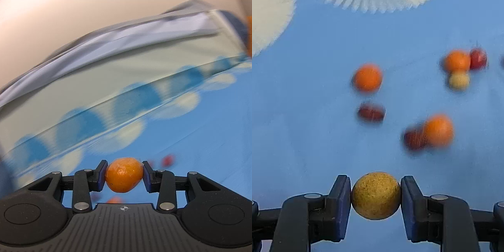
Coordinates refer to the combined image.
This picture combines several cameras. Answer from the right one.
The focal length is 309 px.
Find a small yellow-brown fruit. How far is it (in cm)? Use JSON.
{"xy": [375, 195], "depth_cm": 13.0}
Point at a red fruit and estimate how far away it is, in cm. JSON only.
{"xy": [478, 59], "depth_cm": 42.8}
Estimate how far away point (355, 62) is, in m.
0.444
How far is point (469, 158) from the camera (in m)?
0.365
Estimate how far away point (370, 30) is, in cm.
47.7
